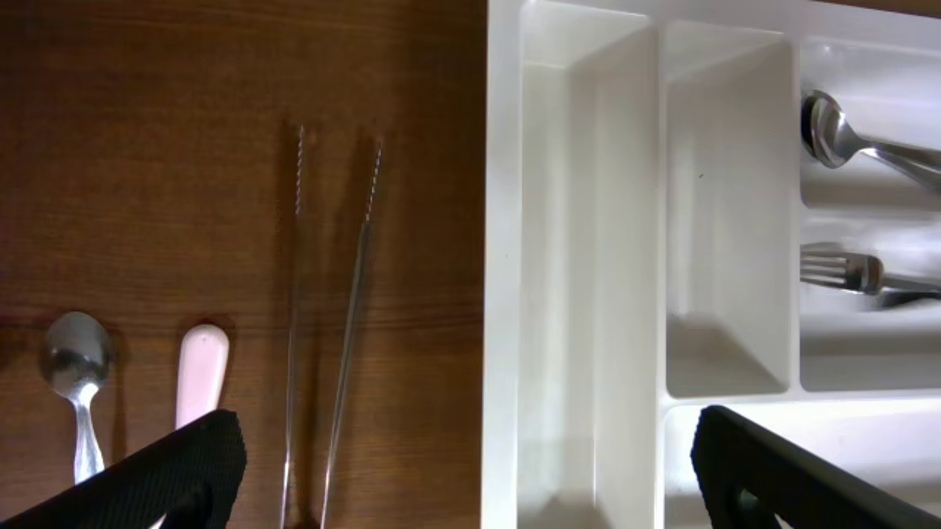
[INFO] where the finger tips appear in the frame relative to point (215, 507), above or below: above
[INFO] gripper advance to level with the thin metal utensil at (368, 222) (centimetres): 17.4
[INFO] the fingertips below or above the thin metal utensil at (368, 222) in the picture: below
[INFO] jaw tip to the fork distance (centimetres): 31.8
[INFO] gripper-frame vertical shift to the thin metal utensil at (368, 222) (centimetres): down by 2.1
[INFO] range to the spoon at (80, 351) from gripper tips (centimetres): 23.3
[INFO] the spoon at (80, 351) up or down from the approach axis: down
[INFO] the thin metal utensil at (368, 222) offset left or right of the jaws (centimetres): left by 5.6
